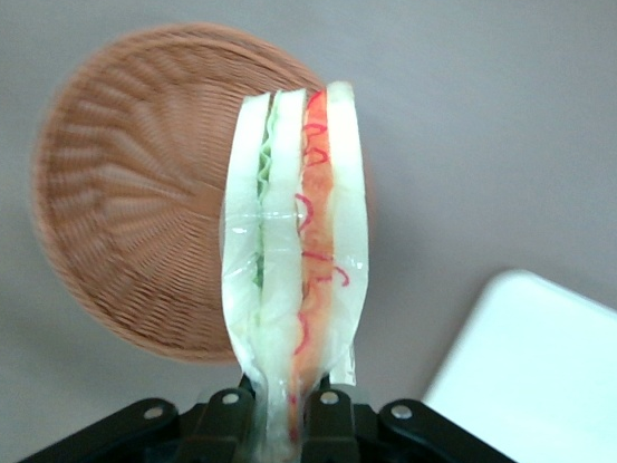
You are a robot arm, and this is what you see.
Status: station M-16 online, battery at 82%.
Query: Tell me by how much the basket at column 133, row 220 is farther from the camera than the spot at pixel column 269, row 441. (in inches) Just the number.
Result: 11.9
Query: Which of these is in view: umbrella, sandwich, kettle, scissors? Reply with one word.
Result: Sandwich
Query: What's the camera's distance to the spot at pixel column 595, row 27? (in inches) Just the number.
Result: 14.4
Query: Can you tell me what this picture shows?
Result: A black gripper holds a wrapped sandwich over a grey surface, with a round brown woven basket behind it and a white object with a rounded corner off to the right.
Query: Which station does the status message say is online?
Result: The station online is M-16.
